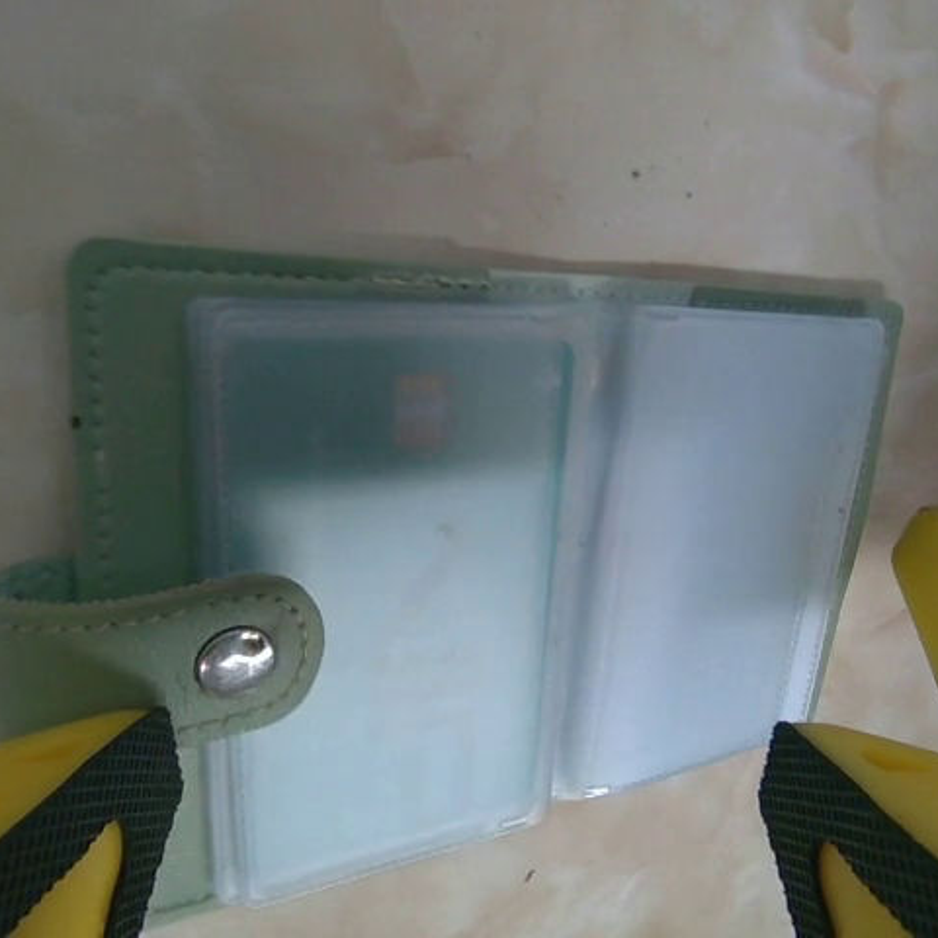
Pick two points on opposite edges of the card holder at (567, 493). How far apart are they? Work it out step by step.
Physical span ~ 10.3 cm
Edge pixels: (444, 847), (486, 270)
Span in the image = sqrt((486 - 444)**2 + (847 - 270)**2) = 579 px
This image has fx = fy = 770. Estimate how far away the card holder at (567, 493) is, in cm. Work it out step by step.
Depth = focal length * physical span / span in the image = 770 * 10.3 / 579 = 13.7 cm
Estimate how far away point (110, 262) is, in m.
0.097
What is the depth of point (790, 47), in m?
0.137
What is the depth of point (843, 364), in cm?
16.4
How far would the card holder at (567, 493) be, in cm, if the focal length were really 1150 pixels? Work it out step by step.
Depth = focal length * physical span / span in the image = 1150 * 10.3 / 579 = 20.5 cm
